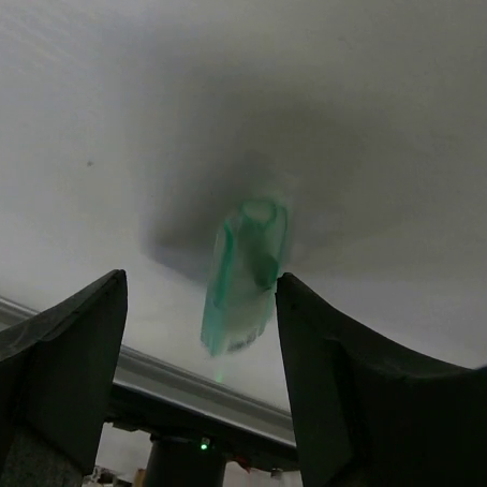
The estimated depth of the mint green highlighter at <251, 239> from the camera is 13 centimeters.
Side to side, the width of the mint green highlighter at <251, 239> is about 2 centimeters.
